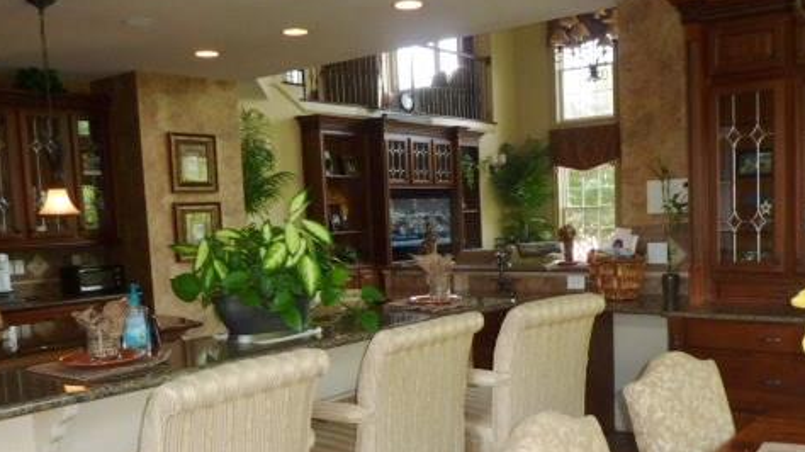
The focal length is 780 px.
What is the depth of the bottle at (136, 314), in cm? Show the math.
Opposite edges: (137, 283), (136, 354)
True size ≈ 22.9 cm
Apparent size = sqrt((137 - 136)^2 + (354 - 283)^2) = 71 px
Distance = focal length * true size / apparent size = 780 * 22.9 / 71 = 251.6 cm
